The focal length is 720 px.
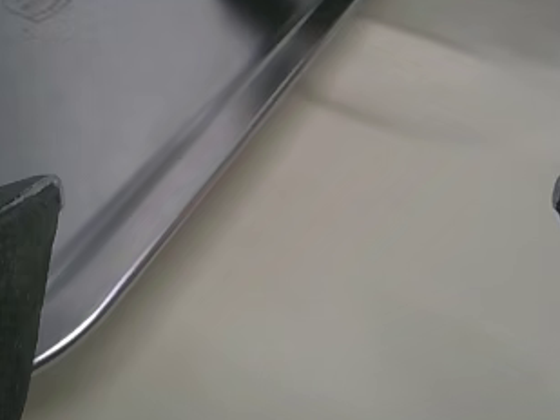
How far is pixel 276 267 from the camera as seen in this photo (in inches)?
7.27

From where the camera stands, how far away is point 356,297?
0.182m

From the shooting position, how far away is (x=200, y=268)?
0.180 m

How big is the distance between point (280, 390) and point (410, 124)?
4.24 inches

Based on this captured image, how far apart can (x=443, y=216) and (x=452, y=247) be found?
0.012 meters

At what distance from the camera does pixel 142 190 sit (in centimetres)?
19.1

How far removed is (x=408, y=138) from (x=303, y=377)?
9.5 cm

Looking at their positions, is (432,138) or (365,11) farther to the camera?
(365,11)

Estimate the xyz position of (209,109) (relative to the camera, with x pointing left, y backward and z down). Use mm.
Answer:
(22, -224, -32)

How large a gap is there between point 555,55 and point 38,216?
0.783 ft

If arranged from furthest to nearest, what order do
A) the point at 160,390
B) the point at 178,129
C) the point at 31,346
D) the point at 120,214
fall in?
the point at 178,129 → the point at 120,214 → the point at 160,390 → the point at 31,346

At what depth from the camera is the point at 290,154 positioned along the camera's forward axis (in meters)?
0.215

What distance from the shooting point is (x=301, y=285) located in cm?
18.2

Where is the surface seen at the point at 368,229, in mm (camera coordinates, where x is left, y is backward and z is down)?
(-24, -199, 5)

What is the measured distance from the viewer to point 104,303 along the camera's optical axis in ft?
0.483

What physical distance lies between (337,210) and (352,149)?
0.090 ft

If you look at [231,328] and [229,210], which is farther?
[229,210]

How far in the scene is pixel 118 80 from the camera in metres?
0.230

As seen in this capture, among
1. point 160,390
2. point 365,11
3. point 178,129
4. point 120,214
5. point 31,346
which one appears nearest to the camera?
point 31,346

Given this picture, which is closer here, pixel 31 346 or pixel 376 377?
pixel 31 346

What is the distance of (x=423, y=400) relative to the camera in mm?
165

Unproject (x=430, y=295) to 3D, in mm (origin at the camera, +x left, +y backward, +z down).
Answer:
(-38, -186, 21)

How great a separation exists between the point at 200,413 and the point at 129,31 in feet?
0.489
